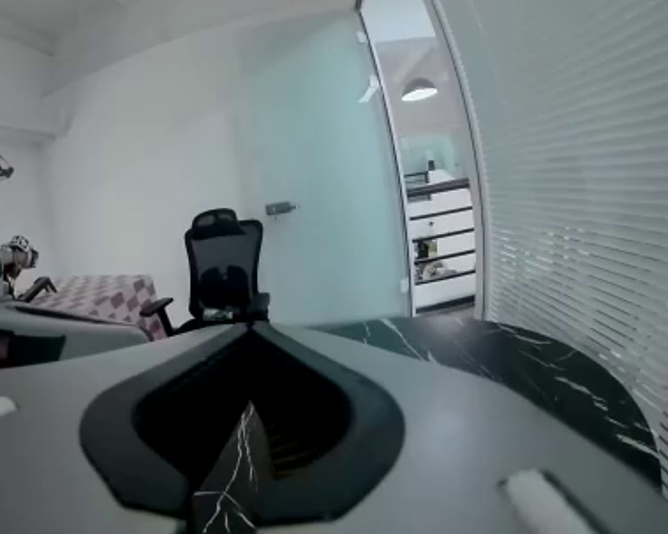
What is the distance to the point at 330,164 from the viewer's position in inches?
66.86

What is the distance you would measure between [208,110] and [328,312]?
1.700m

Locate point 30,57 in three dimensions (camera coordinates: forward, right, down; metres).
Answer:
(0.867, -2.761, -1.825)

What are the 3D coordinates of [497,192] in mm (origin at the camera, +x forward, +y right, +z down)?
(807, 530, -203)

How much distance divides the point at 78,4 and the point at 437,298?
432.7 cm

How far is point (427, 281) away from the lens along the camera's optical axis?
7.664 ft

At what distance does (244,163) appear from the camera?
5.325 ft

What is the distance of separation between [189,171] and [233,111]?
547mm

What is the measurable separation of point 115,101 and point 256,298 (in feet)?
6.525

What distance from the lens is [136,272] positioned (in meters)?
1.728

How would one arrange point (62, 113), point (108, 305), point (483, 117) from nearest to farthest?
point (483, 117)
point (108, 305)
point (62, 113)

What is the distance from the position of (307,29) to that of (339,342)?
2145mm

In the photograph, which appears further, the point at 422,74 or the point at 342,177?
the point at 422,74

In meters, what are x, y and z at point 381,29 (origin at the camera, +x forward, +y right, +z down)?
(1.559, 0.495, -1.744)

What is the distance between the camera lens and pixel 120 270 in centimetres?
171.1

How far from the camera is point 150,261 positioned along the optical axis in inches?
67.76

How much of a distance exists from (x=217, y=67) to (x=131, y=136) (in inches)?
35.20

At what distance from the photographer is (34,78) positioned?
983 mm

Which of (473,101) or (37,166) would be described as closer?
(473,101)

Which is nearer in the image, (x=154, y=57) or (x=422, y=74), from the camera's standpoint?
(x=154, y=57)

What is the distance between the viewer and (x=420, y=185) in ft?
6.850

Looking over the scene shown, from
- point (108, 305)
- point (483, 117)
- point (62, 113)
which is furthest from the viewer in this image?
point (62, 113)

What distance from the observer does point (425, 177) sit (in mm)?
2298
